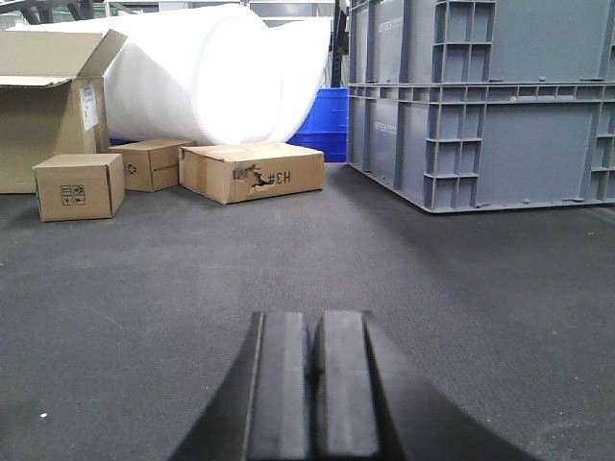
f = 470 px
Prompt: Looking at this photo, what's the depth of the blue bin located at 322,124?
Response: 158.2 centimeters.

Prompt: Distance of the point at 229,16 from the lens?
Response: 111.0 centimeters.

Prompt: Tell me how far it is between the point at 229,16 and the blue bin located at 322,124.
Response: 54.9 centimeters.

